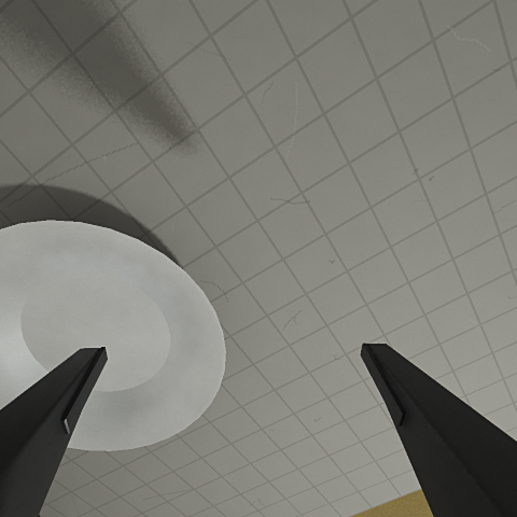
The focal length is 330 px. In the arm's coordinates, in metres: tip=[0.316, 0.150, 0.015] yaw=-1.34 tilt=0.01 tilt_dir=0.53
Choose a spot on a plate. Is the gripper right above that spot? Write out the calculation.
Plate: at (70, 306)
Where the gripper would land: (235, 249)
Gap right in the picture ≈ -0.094 m
Gap up in the picture ≈ -0.032 m
Picture right, in the arm's axes = (cos(yaw), sin(yaw)) = (cos(-1.34), sin(-1.34)) = (0.229, -0.973)
Picture up, in the arm's axes = (-sin(yaw), cos(yaw)) = (0.973, 0.229)
Move = gap right × picture right + gap up × picture up = -0.094 × (0.229, -0.973) + (-0.032) × (0.973, 0.229) = (-0.053, 0.084) m
Target = tip + move = (0.316, 0.150) + (-0.053, 0.084) = (0.263, 0.234) m
Length of the move = √((-0.053)² + 0.084²) = 0.099 m
Lined up (within 0.02 m)? 0.099 ≥ 0.02, so no
